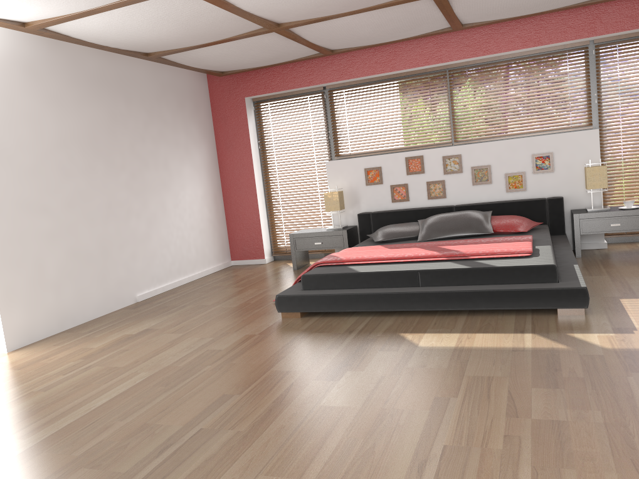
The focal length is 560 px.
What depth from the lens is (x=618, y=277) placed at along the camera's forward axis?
4.40 m

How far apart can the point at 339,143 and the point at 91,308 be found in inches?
133

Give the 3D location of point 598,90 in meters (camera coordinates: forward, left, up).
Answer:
(5.71, -2.87, 1.53)

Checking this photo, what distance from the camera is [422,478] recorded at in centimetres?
192

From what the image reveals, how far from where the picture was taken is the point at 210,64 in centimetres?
591

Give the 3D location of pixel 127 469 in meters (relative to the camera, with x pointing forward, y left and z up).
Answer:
(2.22, 0.76, -0.92)

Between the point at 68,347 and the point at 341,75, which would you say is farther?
the point at 341,75

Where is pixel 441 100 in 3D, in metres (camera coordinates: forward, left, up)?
(6.26, -1.38, 1.56)

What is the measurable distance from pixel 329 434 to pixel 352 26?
3.81m

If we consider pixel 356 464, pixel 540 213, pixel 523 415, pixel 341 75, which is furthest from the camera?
pixel 341 75

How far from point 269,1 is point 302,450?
3136 millimetres

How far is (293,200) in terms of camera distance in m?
7.06

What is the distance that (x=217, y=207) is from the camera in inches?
280

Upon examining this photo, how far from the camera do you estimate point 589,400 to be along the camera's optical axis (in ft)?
7.76

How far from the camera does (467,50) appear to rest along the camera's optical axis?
233 inches

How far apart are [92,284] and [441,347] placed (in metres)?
3.30

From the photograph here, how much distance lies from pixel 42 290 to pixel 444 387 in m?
3.42

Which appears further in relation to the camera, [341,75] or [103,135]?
[341,75]

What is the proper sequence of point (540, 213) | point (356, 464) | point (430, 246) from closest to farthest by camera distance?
point (356, 464)
point (430, 246)
point (540, 213)

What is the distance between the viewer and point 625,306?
3.61 m

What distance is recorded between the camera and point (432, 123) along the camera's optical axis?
20.9ft

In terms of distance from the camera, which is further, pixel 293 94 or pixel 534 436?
pixel 293 94

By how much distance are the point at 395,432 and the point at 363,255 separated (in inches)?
95.2
